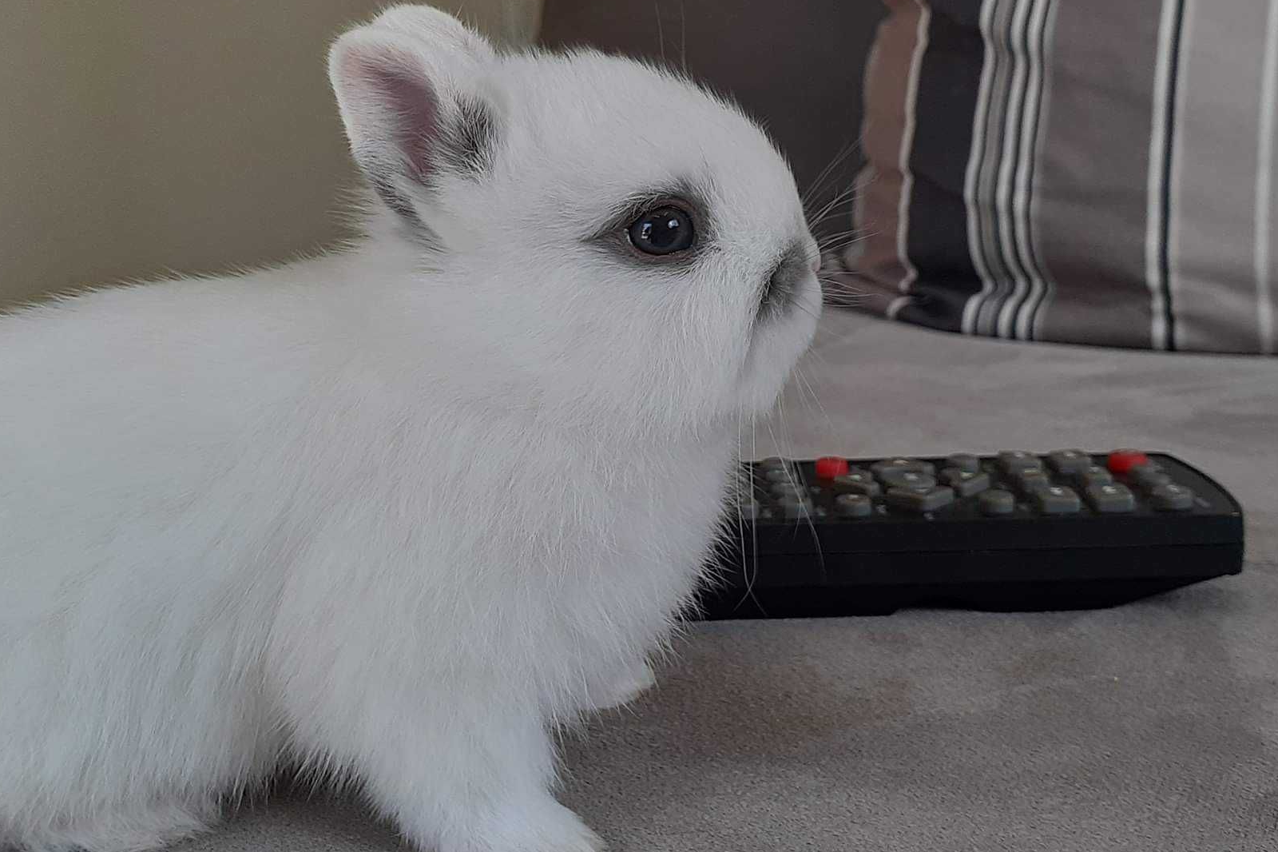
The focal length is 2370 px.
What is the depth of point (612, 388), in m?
0.352
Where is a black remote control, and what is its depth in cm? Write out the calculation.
Position in the image: (967, 534)
Endpoints: (716, 554), (1237, 519)
Size in pixels = √((1237 − 716)² + (554 − 519)²) = 522 px
Real size ≈ 9.0 cm
Depth = focal length × real size ÷ size in pixels = 2370 × 9.0 ÷ 522 = 40.9 cm
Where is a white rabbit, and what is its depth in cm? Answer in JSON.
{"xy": [306, 490], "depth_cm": 34.7}
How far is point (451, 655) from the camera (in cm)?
34.6
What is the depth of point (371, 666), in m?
0.344
